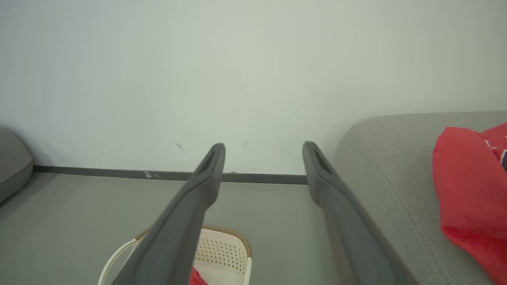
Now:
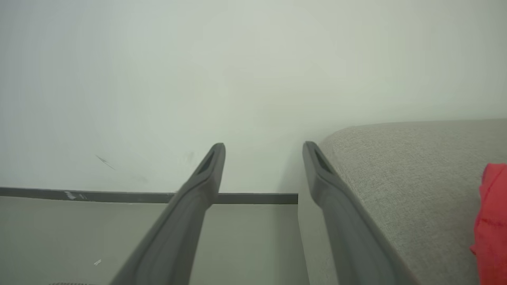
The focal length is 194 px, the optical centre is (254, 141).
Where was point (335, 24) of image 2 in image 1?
[360, 43]
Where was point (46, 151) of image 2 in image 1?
[137, 138]
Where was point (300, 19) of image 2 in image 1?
[334, 41]
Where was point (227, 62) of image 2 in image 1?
[279, 72]
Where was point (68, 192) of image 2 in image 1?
[147, 172]
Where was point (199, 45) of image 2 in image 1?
[261, 61]
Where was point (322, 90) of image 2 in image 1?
[350, 91]
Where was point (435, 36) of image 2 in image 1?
[439, 48]
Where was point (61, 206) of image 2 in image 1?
[141, 183]
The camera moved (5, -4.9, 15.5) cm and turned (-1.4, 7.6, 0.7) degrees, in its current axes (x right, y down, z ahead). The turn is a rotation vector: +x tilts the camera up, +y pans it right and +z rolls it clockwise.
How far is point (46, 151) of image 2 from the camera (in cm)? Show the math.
Match in image 1: (137, 138)
Lens distortion: too large to triangulate
Depth by eye ≈ 52.5 cm
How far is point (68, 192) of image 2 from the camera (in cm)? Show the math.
Match in image 1: (147, 172)
Lens distortion: too large to triangulate
Depth by eye ≈ 62.6 cm
